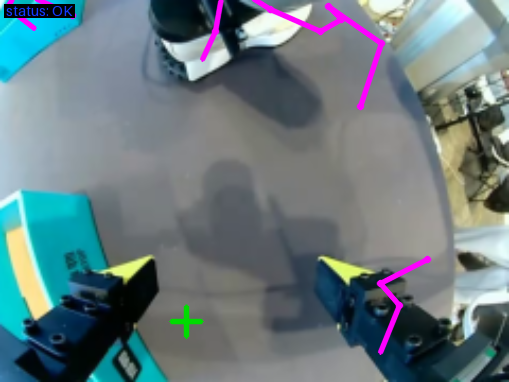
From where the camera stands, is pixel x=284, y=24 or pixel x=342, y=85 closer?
pixel x=284, y=24
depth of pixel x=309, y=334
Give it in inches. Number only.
12.0
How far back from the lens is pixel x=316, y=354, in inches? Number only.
12.0
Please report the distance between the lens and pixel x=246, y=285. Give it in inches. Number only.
11.8
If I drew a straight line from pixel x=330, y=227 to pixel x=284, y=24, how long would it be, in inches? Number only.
12.6
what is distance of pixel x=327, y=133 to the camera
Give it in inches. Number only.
12.6
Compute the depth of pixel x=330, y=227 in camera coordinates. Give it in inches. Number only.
12.4
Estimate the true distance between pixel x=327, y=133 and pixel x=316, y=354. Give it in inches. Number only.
14.6
